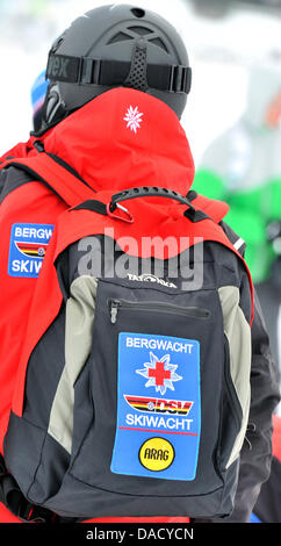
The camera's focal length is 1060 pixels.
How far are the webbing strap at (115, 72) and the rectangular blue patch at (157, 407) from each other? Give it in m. About 0.572 meters.
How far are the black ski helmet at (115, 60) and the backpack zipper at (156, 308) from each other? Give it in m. About 0.458 meters.
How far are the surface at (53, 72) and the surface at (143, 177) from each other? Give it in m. About 0.279 meters.
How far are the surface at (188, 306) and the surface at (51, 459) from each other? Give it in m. About 0.301 meters.
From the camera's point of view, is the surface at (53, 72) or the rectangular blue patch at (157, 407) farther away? The surface at (53, 72) is more distant.
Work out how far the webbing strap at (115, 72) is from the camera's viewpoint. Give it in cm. It's about 174.6 centimeters away.
